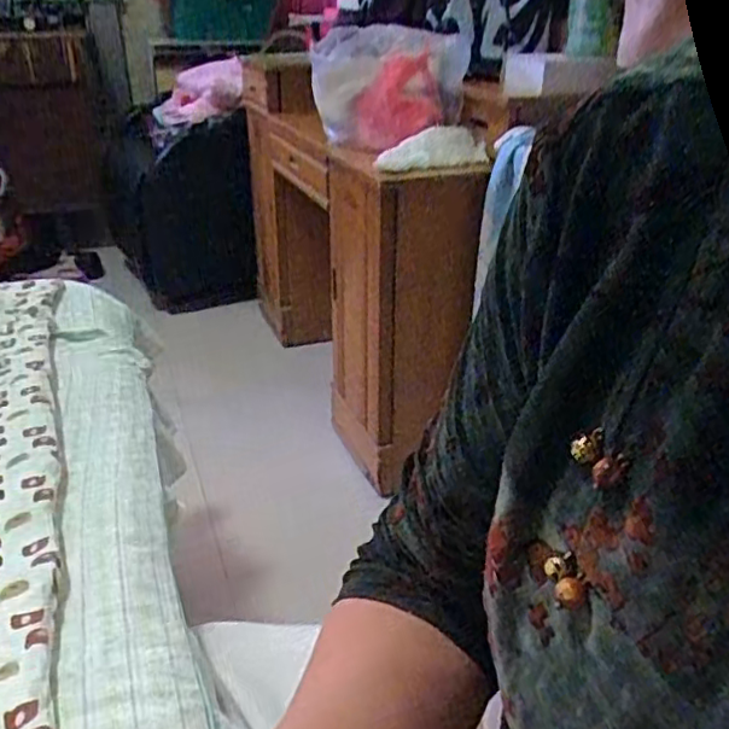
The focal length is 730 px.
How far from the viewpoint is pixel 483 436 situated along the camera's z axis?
0.959 feet

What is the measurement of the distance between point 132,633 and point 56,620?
0.045 m

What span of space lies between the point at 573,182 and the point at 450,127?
1.018m

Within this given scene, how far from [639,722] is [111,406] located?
23.47 inches

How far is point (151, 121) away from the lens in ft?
6.803

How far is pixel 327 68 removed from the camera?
1218 millimetres

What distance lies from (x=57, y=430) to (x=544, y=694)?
499 millimetres

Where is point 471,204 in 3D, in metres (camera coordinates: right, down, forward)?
(0.178, -0.267, 1.219)

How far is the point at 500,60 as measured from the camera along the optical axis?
1.246 m

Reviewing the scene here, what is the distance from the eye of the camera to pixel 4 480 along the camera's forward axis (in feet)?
1.832

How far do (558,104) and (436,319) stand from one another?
407mm

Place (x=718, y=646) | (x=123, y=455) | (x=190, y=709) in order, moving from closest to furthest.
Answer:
1. (x=718, y=646)
2. (x=190, y=709)
3. (x=123, y=455)

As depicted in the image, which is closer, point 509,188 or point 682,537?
point 682,537

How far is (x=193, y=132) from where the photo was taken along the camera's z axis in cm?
179.6

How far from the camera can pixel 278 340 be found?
198.6 cm

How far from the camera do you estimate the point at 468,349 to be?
31.6 cm

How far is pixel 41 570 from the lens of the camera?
0.473 metres

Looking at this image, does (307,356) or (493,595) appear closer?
(493,595)

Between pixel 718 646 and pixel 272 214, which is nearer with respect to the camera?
pixel 718 646

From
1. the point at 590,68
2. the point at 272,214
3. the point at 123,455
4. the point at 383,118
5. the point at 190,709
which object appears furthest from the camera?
the point at 272,214

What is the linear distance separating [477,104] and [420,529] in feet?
3.391

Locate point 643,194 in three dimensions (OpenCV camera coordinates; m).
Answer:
(0.088, -0.053, 0.229)

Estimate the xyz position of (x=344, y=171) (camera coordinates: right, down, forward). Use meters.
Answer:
(-0.034, -0.332, 1.258)
